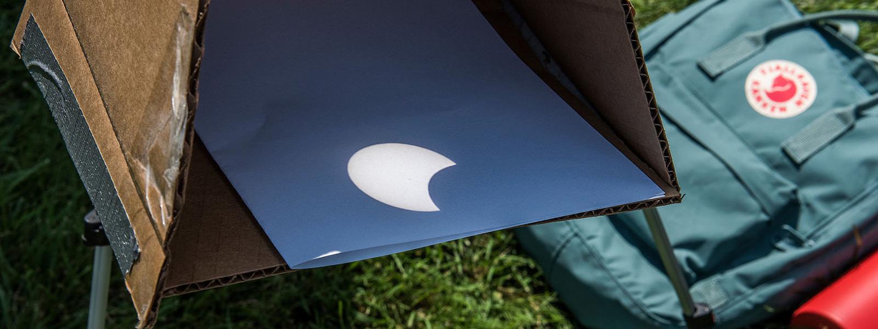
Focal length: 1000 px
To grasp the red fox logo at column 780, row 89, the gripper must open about 6.3 cm.
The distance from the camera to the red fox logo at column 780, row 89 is 109.0 cm.
